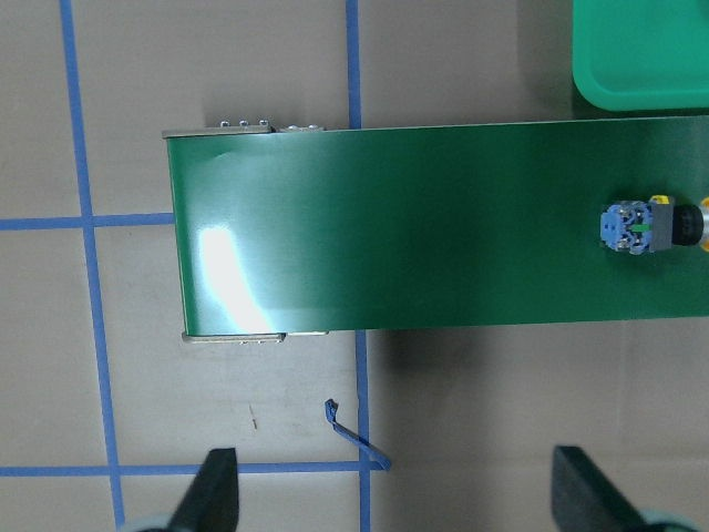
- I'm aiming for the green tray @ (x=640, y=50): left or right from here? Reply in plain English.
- Looks like right.
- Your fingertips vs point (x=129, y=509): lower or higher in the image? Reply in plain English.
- The fingertips are higher in the image.
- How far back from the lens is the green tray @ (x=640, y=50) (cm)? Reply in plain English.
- The camera is 42.7 centimeters from the green tray @ (x=640, y=50).
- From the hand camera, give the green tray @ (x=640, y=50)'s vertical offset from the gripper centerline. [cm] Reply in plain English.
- Roughly 21.0 centimeters up.
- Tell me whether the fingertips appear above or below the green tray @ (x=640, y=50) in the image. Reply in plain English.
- In the image, the fingertips are below the green tray @ (x=640, y=50).
